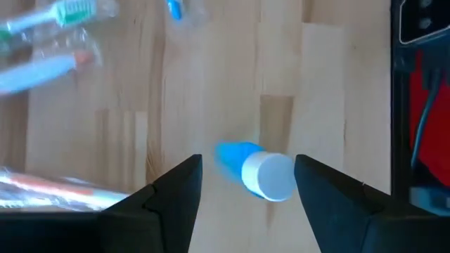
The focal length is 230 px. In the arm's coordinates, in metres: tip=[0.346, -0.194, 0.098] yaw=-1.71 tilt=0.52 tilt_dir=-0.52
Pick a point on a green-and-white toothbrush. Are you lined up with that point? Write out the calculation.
Green-and-white toothbrush: at (69, 13)
Where the gripper would land: (246, 168)
Offset right in the image ~ -0.115 m
Offset up in the image ~ 0.111 m
Image right, in the arm's axes = (cos(yaw), sin(yaw)) = (cos(-1.71), sin(-1.71)) = (-0.139, -0.990)
Image up, in the arm's axes = (-sin(yaw), cos(yaw)) = (0.990, -0.139)
Move = offset right * image right + offset up * image up = -0.115 * (-0.139, -0.990) + 0.111 * (0.990, -0.139) = (0.126, 0.098) m
New position = tip + move = (0.346, -0.194) + (0.126, 0.098) = (0.472, -0.096) m
Distance to move = sqrt(0.126**2 + 0.098**2) = 0.160 m
Lined up (within 0.02 m)? 0.160 >= 0.02, so no
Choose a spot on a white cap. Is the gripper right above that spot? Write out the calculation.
White cap: at (268, 167)
Where the gripper would land: (246, 168)
Offset right in the image ~ 0.009 m
Offset up in the image ~ 0.000 m
Image right, in the arm's axes = (cos(yaw), sin(yaw)) = (cos(-1.71), sin(-1.71)) = (-0.139, -0.990)
Image up, in the arm's axes = (-sin(yaw), cos(yaw)) = (0.990, -0.139)
Move = offset right * image right + offset up * image up = 0.009 * (-0.139, -0.990) + 0.000 * (0.990, -0.139) = (-0.001, -0.009) m
New position = tip + move = (0.346, -0.194) + (-0.001, -0.009) = (0.345, -0.203) m
Distance to move = sqrt((-0.001)**2 + (-0.009)**2) = 0.009 m
Lined up (within 0.02 m)? 0.009 < 0.02, so yes
